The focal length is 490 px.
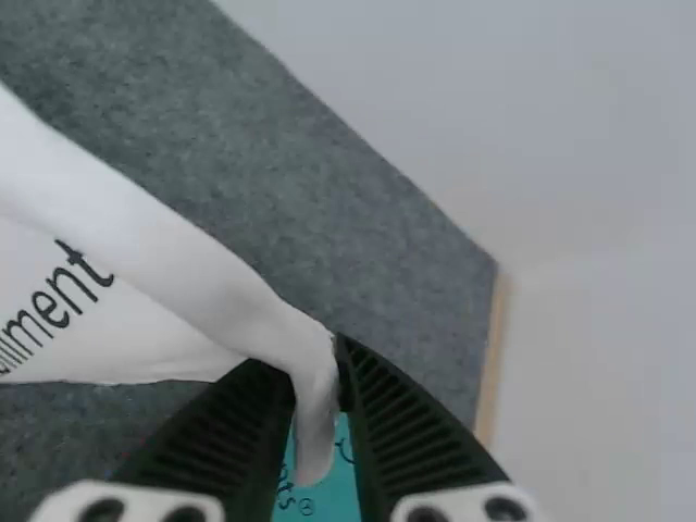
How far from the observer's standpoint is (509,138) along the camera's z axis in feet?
1.64

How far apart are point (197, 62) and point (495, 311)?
44.3 centimetres

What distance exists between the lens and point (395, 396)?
0.345ft

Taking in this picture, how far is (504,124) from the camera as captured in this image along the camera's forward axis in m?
0.49

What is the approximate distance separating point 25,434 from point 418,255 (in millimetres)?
391

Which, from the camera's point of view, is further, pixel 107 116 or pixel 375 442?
pixel 107 116

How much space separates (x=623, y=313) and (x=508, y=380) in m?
0.15

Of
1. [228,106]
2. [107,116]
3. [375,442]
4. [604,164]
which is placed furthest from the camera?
[604,164]

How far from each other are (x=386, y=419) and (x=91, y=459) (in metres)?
0.29

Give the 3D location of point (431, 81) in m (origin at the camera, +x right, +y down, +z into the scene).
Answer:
(0.069, -0.173, 0.470)

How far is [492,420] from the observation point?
22.78 inches

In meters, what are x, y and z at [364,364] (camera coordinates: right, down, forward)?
(0.001, 0.025, 0.117)

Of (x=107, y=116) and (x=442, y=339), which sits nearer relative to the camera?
(x=107, y=116)

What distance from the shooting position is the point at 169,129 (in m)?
0.40

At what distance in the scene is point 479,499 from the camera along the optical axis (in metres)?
0.07

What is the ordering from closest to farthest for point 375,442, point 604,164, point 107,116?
point 375,442 < point 107,116 < point 604,164

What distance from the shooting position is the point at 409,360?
19.98 inches

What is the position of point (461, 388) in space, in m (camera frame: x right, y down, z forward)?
(0.115, 0.142, 0.549)

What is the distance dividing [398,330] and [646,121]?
0.30 meters

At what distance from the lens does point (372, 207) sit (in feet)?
1.73

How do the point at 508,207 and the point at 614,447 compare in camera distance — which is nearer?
the point at 614,447

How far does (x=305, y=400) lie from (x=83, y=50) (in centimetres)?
36.7

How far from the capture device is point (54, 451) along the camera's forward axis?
0.974 feet
